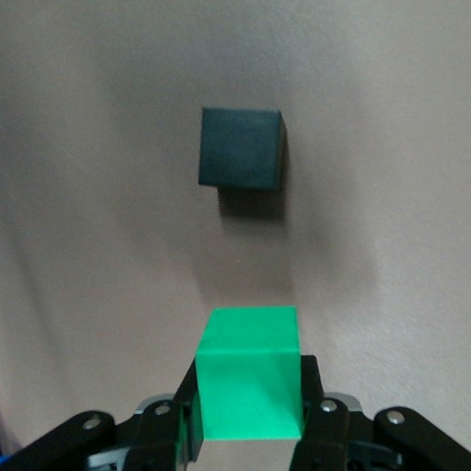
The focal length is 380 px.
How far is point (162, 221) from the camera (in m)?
0.208
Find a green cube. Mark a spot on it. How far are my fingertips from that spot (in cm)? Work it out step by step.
Where the fingertips would meet: at (255, 375), depth ≈ 16.4 cm
Green cube: at (248, 362), depth ≈ 12.3 cm
Forward = object depth - fingertip depth = 12.3 - 16.4 = -4.1 cm
Right of the fingertips ≈ 0.1 cm
Down from the fingertips ≈ -1.9 cm
Distance = sqrt(forward^2 + right^2 + down^2) = sqrt((-4.1)^2 + 0.1^2 + (-1.9)^2) = 4.5 cm
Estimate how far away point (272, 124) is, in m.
0.161
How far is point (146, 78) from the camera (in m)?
0.204
